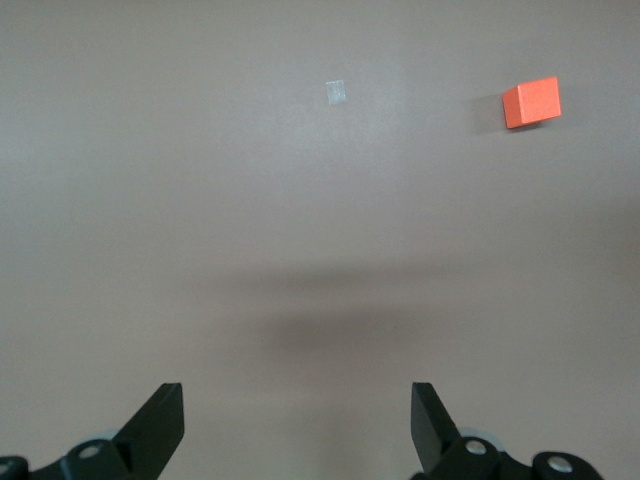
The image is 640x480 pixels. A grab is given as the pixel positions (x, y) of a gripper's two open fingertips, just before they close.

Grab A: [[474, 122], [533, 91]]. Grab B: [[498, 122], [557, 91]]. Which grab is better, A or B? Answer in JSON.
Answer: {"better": "B", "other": "finger_hits_object"}

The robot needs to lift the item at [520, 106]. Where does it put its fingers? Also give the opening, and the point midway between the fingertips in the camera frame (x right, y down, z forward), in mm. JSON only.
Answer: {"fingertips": [[519, 74], [531, 137]], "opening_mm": 84, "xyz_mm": [271, -186, 516]}

